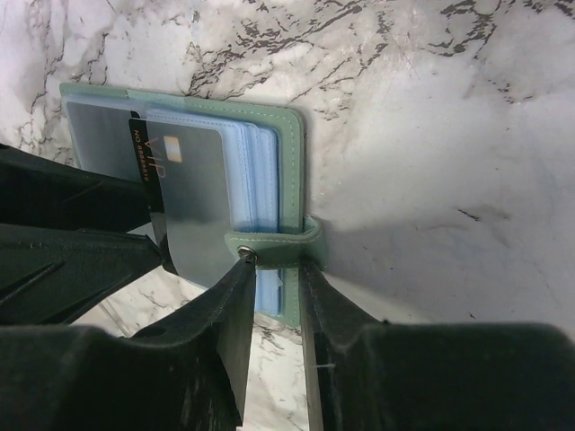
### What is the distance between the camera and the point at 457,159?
Around 10 centimeters.

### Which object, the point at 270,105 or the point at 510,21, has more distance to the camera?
The point at 270,105.

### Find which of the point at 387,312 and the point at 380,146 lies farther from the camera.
The point at 387,312.

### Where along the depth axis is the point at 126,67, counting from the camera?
Around 17 centimeters.

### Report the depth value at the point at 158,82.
Around 16 centimeters.

